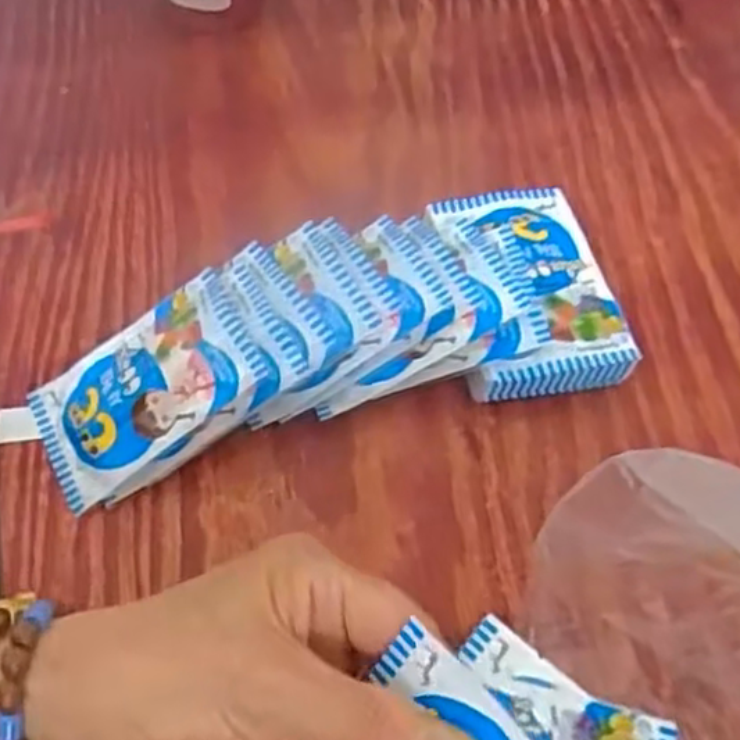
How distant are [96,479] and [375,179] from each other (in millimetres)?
229

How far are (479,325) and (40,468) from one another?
20.0 cm

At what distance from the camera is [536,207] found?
465mm

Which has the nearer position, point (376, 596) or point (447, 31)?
point (376, 596)

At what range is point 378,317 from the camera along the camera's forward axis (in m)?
0.408

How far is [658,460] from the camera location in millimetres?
300

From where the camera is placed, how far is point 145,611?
0.875ft

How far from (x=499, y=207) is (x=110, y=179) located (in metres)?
0.201

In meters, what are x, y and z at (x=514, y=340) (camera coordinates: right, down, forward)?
(0.061, -0.013, 0.413)

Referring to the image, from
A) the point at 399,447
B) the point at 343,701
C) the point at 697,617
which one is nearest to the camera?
the point at 343,701

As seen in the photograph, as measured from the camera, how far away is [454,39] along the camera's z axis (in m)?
0.578

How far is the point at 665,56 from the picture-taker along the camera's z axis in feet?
1.901

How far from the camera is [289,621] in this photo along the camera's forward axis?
0.268 metres

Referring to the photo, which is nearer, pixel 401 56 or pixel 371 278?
pixel 371 278

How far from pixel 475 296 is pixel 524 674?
0.158m

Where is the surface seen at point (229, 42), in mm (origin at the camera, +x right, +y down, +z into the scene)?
(-84, -195, 549)

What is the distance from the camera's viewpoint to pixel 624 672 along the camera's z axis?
369mm

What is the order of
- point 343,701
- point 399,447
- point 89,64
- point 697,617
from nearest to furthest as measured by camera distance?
point 343,701 < point 697,617 < point 399,447 < point 89,64

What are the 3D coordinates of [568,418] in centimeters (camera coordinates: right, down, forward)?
(8.7, 2.1, 43.2)

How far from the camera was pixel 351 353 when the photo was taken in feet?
1.332

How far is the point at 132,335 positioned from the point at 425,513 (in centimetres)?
14.9

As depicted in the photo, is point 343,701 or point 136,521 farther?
point 136,521

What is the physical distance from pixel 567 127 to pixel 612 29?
3.66 inches
